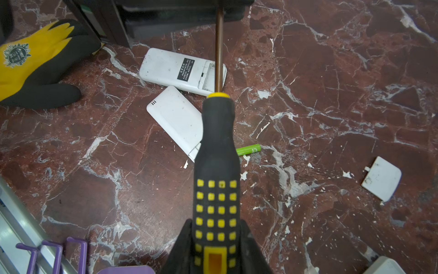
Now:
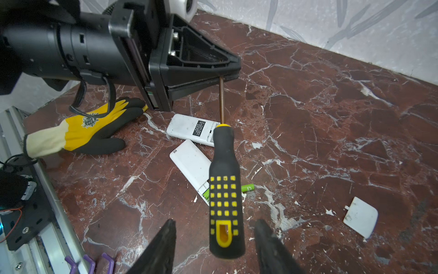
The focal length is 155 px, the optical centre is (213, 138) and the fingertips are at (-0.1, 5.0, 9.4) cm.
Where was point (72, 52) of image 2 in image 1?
out of view
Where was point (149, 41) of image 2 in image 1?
out of view
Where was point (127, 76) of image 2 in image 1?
out of view
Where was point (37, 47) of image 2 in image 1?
out of view
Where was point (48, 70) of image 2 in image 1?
out of view
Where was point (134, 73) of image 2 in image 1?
out of view
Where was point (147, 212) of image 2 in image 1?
[123, 183]
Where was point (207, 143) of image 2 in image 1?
[197, 91]
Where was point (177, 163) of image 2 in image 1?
[158, 119]
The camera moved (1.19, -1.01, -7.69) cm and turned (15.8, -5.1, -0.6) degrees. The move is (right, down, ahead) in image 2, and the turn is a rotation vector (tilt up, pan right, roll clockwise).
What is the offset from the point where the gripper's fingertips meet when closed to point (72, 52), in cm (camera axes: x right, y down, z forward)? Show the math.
Match in image 1: out of view, so can't triangulate
Depth ≈ 12.8 cm
Right of the camera ≈ -11.6 cm
Down from the camera ≈ -6.7 cm
Offset = (right, down, depth) - fingertips = (-11.6, -6.7, 12.8) - (-0.1, 5.0, 9.4) = (-11.5, -11.7, 3.4) cm
Between the fingers? no
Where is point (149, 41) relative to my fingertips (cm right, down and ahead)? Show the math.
Match in image 1: out of view, so can't triangulate
Depth ≈ 12.5 cm
Right of the camera ≈ -5.1 cm
Down from the camera ≈ -7.3 cm
Offset = (right, down, depth) - fingertips = (-5.1, -7.3, 12.5) - (-0.1, 5.0, 9.4) = (-5.0, -12.3, 3.1) cm
Between the fingers? no
